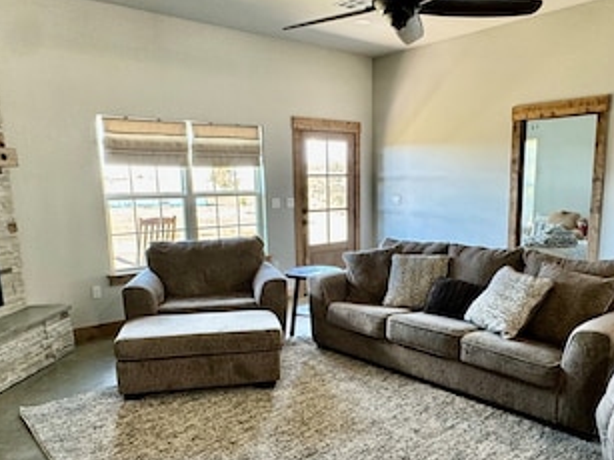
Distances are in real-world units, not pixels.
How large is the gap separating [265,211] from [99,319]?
208 cm

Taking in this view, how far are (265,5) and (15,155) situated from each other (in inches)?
95.2

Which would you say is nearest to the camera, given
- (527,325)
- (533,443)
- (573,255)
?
(533,443)

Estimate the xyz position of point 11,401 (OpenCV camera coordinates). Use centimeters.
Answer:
(-190, 112, 335)

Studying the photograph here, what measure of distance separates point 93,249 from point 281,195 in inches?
84.2

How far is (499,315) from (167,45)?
3.92 meters

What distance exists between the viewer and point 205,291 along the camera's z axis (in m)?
4.36

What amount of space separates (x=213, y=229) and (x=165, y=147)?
953 mm

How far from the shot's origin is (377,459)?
2416mm

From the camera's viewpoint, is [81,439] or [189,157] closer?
[81,439]

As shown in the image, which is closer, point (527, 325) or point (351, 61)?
point (527, 325)

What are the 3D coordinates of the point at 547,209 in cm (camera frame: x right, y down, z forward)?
(247, -19, 518)

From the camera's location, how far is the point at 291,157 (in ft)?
20.0

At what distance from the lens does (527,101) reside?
206 inches

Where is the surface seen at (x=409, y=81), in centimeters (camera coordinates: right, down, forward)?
(127, -178, 646)

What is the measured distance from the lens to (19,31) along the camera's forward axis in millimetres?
4378

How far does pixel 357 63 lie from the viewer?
6.74 metres

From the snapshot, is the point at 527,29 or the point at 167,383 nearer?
the point at 167,383

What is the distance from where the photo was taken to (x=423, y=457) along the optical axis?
7.94 ft

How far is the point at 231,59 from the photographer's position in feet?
18.2

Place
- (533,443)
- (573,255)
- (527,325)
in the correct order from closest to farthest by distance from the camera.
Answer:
(533,443)
(527,325)
(573,255)

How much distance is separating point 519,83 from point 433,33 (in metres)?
1.10

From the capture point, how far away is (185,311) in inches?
154
